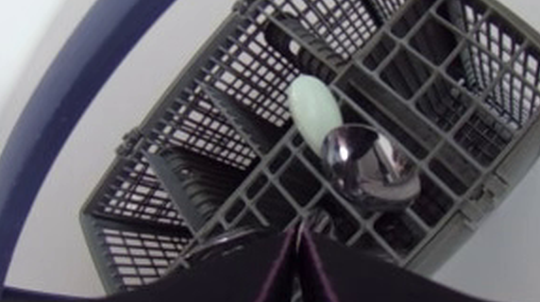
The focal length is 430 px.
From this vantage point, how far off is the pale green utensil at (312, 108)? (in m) 0.120 meters.
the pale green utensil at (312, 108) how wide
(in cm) 1.7 centimeters.
